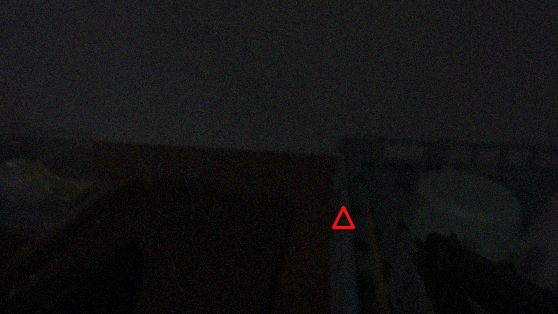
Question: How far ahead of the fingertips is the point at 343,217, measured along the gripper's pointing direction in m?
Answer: Estimated 0.145 m.

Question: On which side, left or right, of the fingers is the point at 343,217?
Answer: The answer is right.

